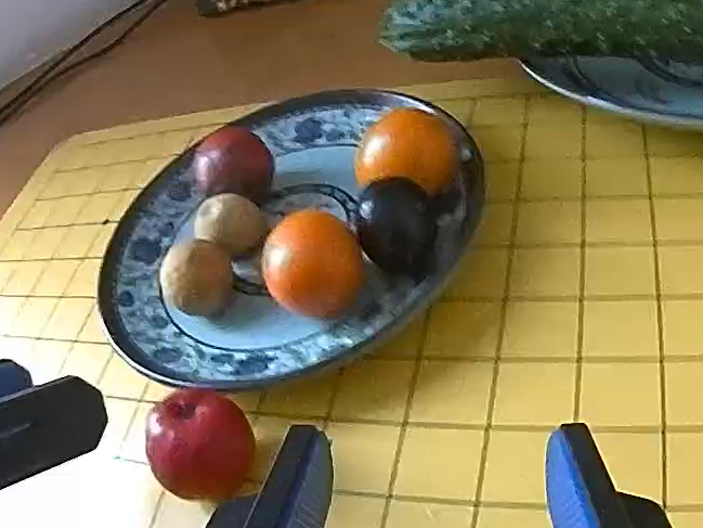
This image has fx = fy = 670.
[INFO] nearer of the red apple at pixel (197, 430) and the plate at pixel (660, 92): red apple
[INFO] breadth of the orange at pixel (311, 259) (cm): 3.1
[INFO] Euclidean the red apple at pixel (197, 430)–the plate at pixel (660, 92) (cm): 20.4
